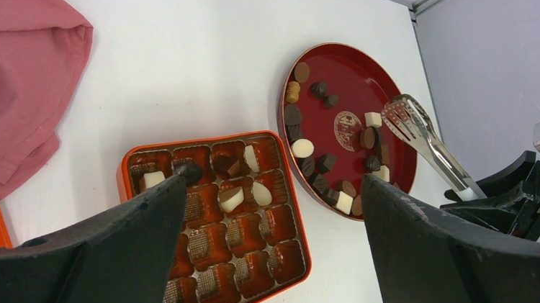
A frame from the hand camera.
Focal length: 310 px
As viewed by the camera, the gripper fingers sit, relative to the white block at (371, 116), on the left.
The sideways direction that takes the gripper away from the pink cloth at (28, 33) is right.
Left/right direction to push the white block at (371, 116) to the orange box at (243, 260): left.
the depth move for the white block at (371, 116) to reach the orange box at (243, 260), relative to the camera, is closer
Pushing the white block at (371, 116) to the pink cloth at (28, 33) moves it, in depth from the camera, closer
